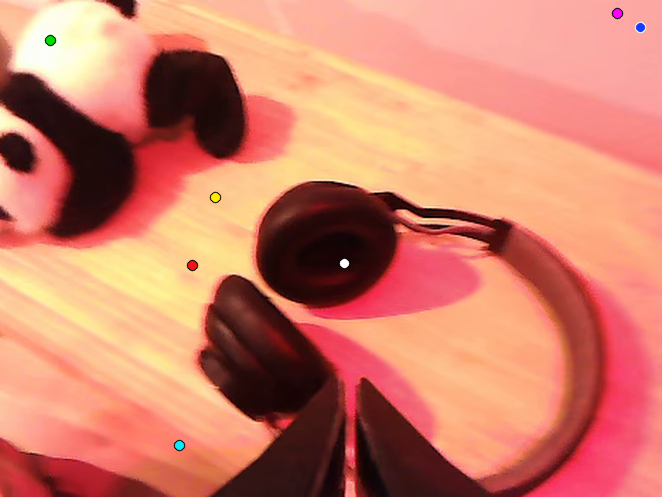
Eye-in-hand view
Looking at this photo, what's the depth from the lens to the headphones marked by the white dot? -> approximately 32.6 cm
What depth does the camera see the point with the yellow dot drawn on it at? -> approximately 39.3 cm
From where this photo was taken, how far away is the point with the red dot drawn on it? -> approximately 36.5 cm
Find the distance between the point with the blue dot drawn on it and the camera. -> approximately 47.7 cm
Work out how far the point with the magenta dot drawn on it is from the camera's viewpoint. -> approximately 47.4 cm
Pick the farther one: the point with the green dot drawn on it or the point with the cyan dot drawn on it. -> the point with the green dot drawn on it
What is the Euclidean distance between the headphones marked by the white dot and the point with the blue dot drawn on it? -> approximately 31.7 cm
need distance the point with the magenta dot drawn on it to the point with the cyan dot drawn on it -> approximately 42.2 cm
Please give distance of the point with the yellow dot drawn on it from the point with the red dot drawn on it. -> approximately 5.0 cm
